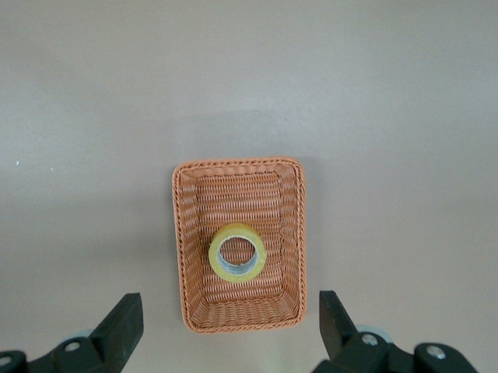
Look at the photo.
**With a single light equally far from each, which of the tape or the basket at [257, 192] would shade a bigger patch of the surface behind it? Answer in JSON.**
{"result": "the basket"}

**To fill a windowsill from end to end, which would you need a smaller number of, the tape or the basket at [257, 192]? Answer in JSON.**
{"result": "the basket"}

